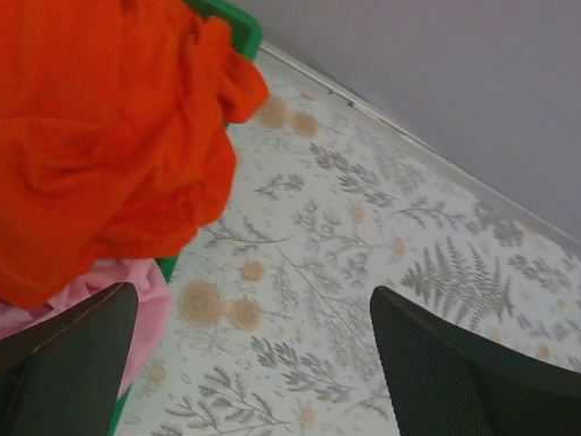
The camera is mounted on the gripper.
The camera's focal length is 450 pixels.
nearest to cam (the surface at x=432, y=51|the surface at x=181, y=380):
surface at x=181, y=380
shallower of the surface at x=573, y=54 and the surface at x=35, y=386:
surface at x=35, y=386
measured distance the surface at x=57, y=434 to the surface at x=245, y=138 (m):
0.36
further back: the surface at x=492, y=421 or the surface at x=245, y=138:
surface at x=245, y=138
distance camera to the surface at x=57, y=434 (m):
0.09
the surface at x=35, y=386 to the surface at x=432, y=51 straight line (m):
0.45
